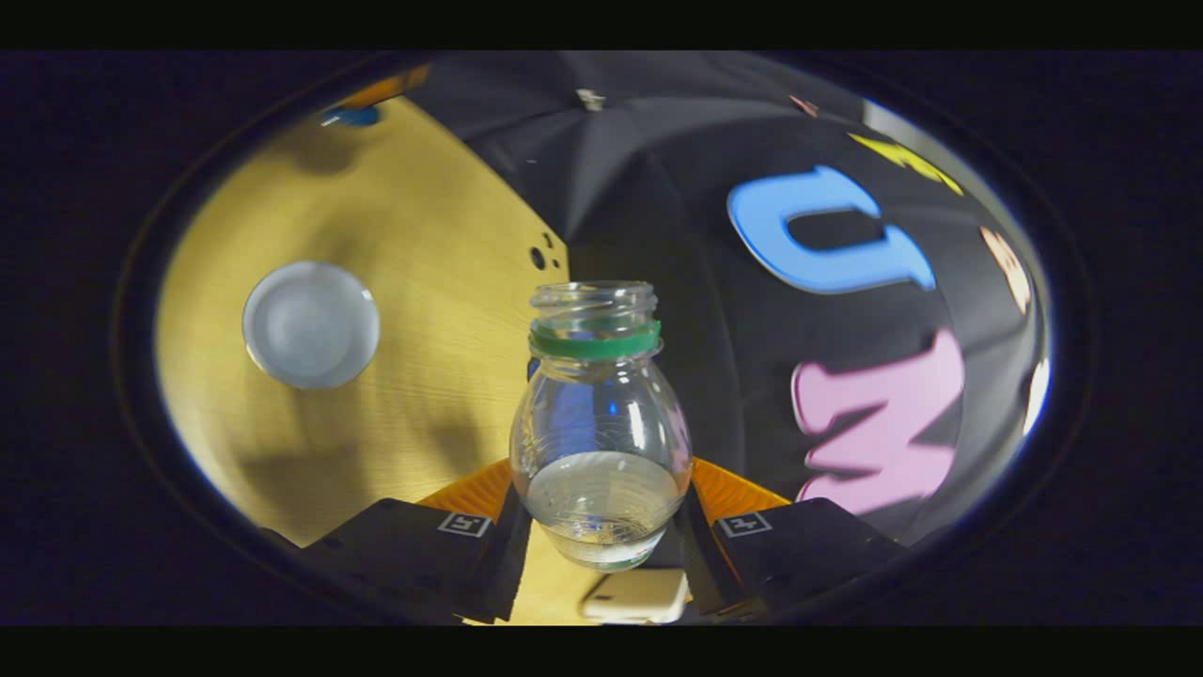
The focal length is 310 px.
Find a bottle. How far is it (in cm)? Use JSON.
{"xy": [599, 435], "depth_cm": 8.9}
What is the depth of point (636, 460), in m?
0.090
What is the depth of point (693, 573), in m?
0.079
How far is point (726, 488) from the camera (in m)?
0.104
